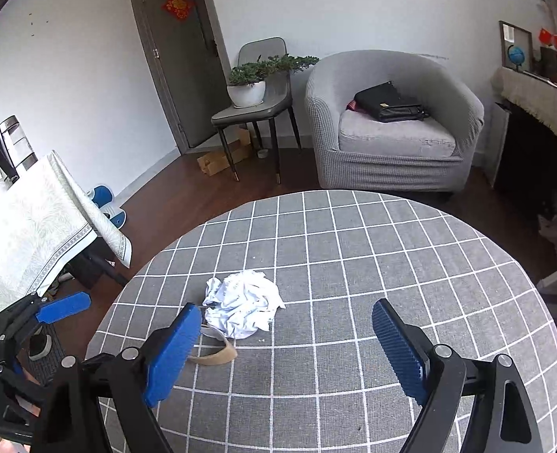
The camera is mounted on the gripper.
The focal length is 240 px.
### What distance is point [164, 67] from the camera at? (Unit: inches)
68.8

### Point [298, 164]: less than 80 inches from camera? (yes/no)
yes

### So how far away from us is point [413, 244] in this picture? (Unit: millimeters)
218

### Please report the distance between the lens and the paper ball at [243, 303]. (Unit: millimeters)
171

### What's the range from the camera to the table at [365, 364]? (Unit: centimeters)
14.6

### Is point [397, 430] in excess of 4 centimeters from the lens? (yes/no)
yes

